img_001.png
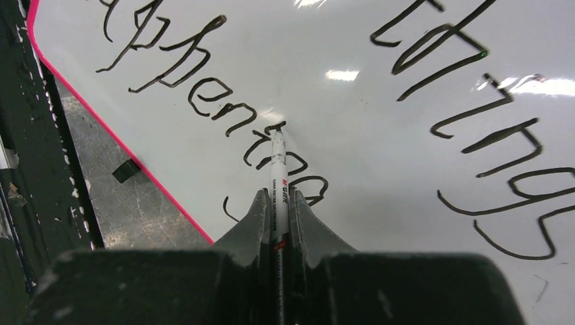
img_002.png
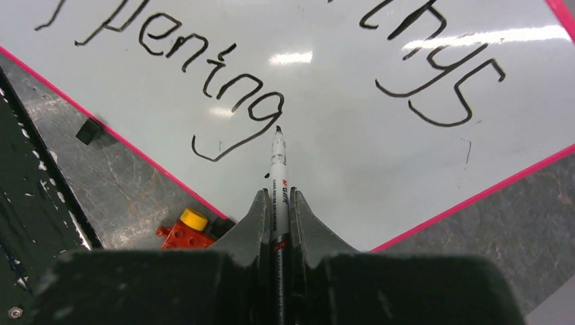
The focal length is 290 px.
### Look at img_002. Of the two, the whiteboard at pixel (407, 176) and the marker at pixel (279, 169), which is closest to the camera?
The marker.

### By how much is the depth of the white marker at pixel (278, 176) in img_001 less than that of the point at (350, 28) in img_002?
4.1 cm.

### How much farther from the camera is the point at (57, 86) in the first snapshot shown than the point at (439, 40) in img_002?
8.6 cm.

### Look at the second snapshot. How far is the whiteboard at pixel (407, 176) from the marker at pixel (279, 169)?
13.3 cm.

